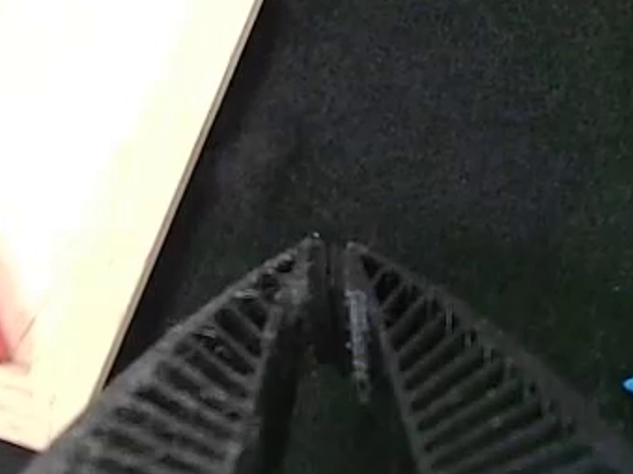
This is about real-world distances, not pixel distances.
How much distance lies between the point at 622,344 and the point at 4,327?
108 millimetres

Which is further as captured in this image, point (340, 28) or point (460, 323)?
point (340, 28)

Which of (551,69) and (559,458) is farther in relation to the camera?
(551,69)

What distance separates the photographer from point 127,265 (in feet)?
0.474

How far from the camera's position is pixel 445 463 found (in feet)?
0.297

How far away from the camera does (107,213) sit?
14.6cm

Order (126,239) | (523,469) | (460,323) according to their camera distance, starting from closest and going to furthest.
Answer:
1. (523,469)
2. (460,323)
3. (126,239)

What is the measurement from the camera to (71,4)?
151 millimetres

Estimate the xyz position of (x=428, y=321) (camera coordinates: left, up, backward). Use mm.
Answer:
(-15, -11, -115)

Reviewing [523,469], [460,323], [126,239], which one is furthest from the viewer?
[126,239]

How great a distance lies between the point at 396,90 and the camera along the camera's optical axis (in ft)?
0.511

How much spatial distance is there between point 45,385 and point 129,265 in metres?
0.022

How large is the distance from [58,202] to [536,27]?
0.305ft

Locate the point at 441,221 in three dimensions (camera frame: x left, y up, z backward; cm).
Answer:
(-2.3, 0.3, -15.5)

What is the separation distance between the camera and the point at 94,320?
0.472ft

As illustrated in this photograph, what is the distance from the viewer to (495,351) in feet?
0.342

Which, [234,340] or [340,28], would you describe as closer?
[234,340]

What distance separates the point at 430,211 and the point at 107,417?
75 millimetres

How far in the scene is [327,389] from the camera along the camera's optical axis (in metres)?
0.152

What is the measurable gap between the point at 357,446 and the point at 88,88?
78 mm

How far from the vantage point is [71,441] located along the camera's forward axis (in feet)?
0.315

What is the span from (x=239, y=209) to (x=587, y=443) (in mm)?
80

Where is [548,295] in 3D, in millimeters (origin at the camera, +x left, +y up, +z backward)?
(-43, -11, -156)
